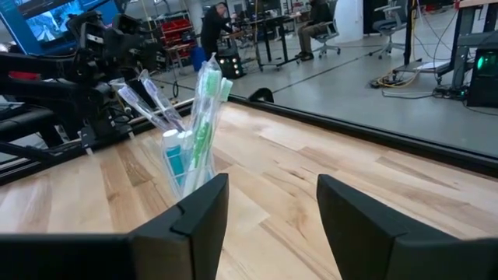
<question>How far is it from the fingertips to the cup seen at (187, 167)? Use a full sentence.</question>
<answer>Distance from the claw tips to the cup seen at (187, 167) is estimated at 9.9 in.</answer>
